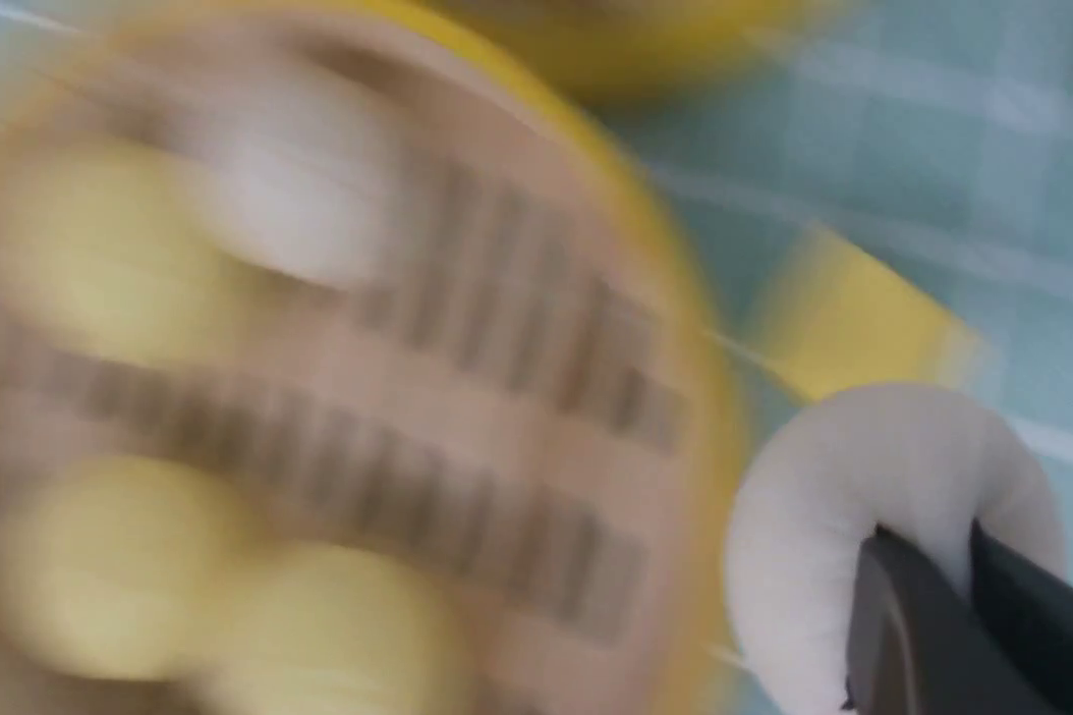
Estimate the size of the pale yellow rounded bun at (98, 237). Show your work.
True span ≈ 6.6 cm
Edge pixels: (43, 158), (184, 361)
Span in the image = √((184 - 43)² + (361 - 158)²) = 247 px
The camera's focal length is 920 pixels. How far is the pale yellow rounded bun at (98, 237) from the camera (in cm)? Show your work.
Depth = focal length × true span / span in the image = 920 × 6.6 / 247 = 24.6 cm
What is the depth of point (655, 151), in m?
0.28
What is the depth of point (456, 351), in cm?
26.0
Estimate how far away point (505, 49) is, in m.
0.27
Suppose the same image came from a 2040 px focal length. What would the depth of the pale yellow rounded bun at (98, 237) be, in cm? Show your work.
Depth = focal length × true span / span in the image = 2040 × 6.6 / 247 = 54.5 cm
